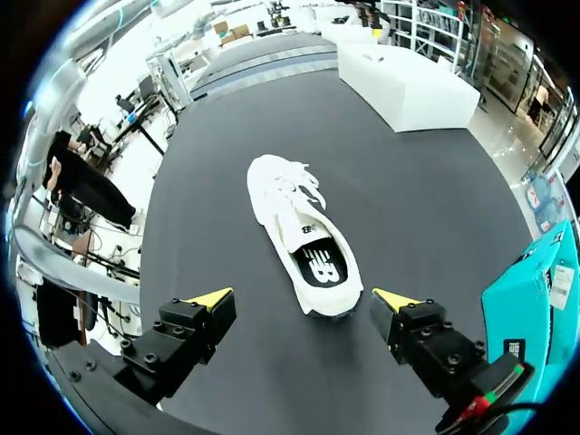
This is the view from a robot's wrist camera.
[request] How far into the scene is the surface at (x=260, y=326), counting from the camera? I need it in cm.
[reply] 25.3cm
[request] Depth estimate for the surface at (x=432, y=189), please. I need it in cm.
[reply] 30.9cm
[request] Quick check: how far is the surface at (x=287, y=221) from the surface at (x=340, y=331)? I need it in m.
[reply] 0.172m
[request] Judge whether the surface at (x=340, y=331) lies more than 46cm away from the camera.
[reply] No
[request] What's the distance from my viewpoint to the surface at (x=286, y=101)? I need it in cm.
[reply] 49.7cm
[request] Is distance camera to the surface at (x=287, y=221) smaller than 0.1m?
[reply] No
